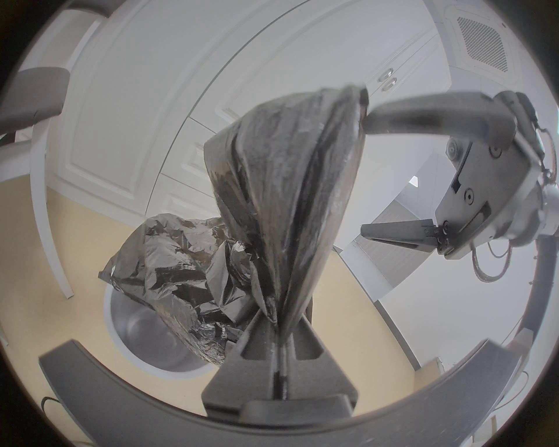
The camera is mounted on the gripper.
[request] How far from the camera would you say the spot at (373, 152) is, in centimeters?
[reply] The depth is 59.3 cm.
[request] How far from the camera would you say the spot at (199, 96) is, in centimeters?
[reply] The depth is 28.4 cm.
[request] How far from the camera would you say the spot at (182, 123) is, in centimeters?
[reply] The depth is 31.1 cm.
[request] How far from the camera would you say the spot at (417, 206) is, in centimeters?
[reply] The depth is 397.6 cm.
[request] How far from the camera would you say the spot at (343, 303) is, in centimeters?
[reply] The depth is 117.1 cm.
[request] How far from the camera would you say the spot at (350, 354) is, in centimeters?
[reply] The depth is 69.2 cm.
